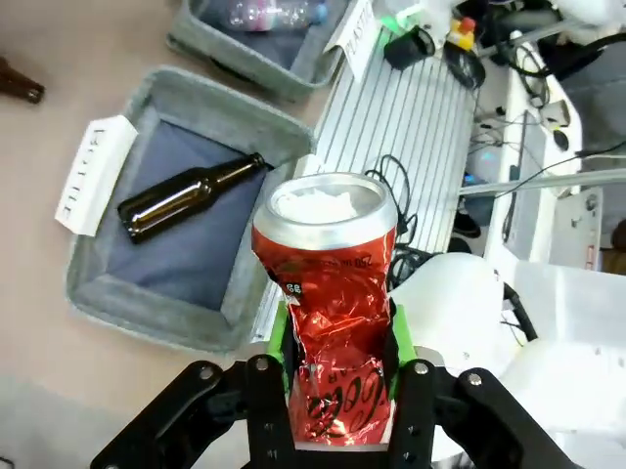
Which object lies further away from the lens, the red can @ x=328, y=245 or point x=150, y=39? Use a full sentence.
When the red can @ x=328, y=245 and point x=150, y=39 are compared by camera distance, the farther is point x=150, y=39.
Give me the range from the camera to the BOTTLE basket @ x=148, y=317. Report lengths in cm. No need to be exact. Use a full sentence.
From the lens, the BOTTLE basket @ x=148, y=317 is about 38 cm away.
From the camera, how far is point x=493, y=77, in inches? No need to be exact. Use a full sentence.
The distance between the lens and point x=493, y=77 is 42 in.
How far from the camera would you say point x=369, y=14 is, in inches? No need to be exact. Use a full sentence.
Measured from the camera, point x=369, y=14 is 19 in away.
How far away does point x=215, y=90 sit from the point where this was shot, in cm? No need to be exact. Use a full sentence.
Measured from the camera, point x=215, y=90 is 36 cm away.
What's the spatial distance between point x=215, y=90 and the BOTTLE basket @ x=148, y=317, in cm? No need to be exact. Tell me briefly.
Straight-line distance, point x=215, y=90 to the BOTTLE basket @ x=148, y=317: 27 cm.
